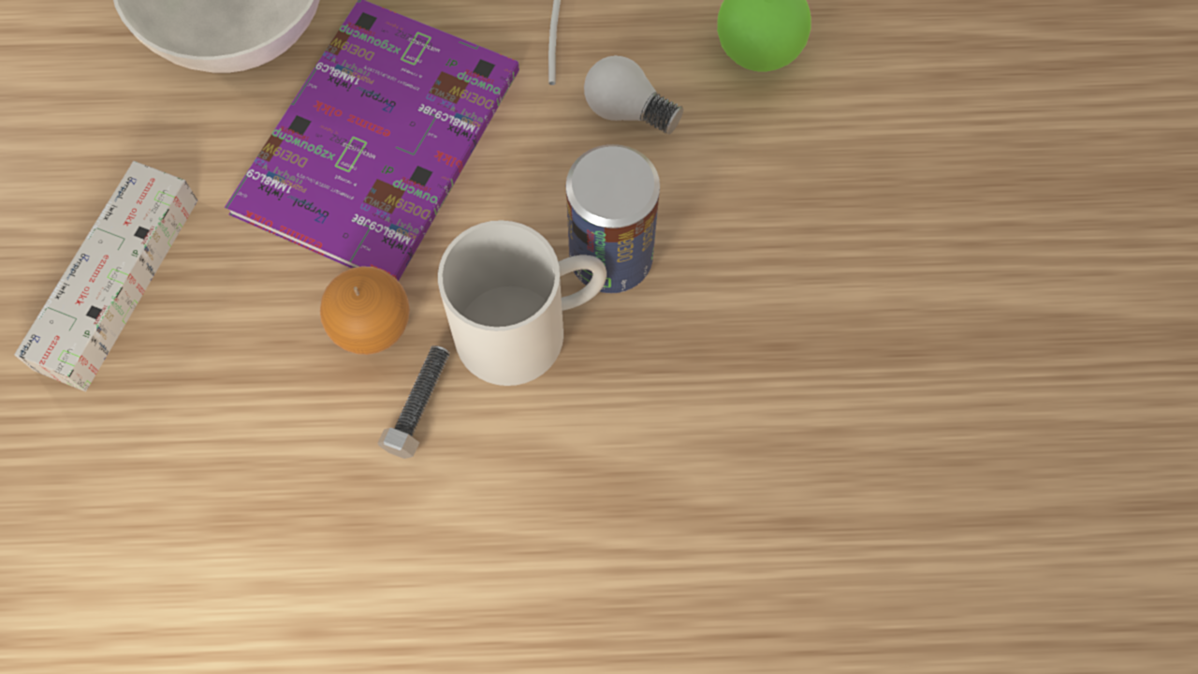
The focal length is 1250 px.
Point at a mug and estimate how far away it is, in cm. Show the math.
Position in the image: (509, 293)
Edges: (442, 257), (562, 333)
Span in pixels = √((562 - 442)² + (333 - 257)²) = 142 px
Physical span ≈ 10.4 cm
Distance from the camera = focal length · physical span / span in pixels = 1250 · 10.4 / 142 = 91.5 cm
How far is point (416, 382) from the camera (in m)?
0.930
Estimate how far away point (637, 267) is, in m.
0.941
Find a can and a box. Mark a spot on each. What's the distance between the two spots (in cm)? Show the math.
Can: pixel (613, 213), depth ≈ 86.5 cm
Box: pixel (108, 276), depth ≈ 94.1 cm
Gap across the image ≈ 38.2 cm
Depth gap = 94.1 - 86.5 = 7.6 cm
Straight-line distance = √(gap across the image² + depth gap²) = √(38.2² + 7.6²) = 38.9 cm
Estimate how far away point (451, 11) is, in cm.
107.4
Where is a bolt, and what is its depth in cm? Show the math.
Position in the image: (415, 406)
Edges: (393, 453), (445, 349)
Span in pixels = √((445 - 393)² + (453 - 349)²) = 116 px
Physical span ≈ 8.9 cm
Distance from the camera = focal length · physical span / span in pixels = 1250 · 8.9 / 116 = 95.9 cm
